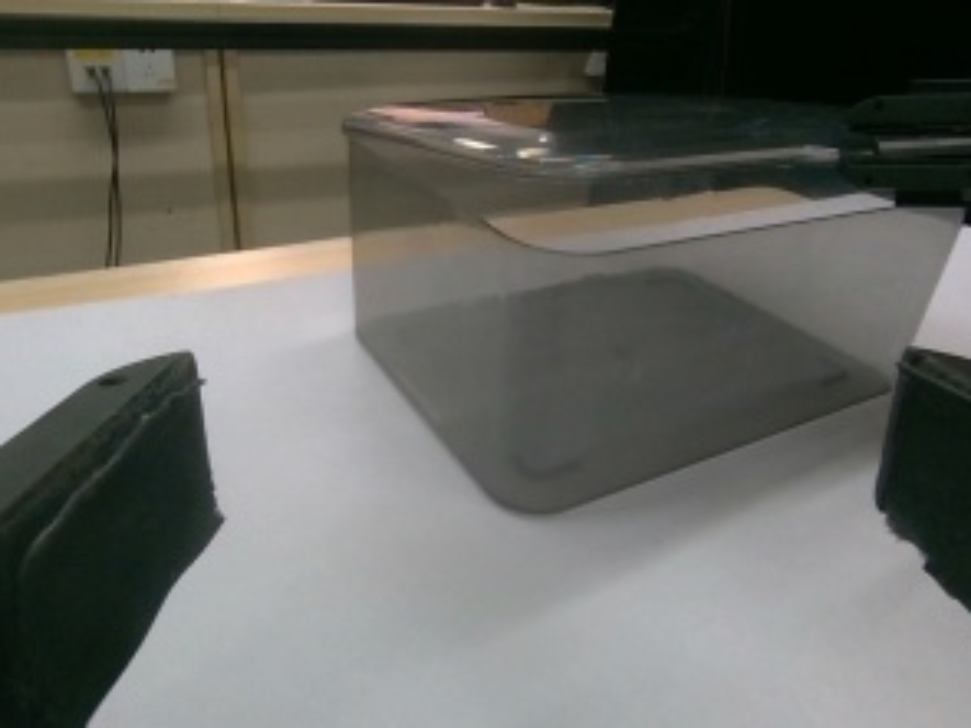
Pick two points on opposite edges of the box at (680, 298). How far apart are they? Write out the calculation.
Physical span: about 25.1 cm
Edges: (358, 313), (933, 287)
Apparent span = sqrt((933 - 358)^2 + (313 - 287)^2) = 576 px
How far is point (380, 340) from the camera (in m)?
0.322
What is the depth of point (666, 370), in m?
0.242
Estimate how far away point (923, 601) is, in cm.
22.7
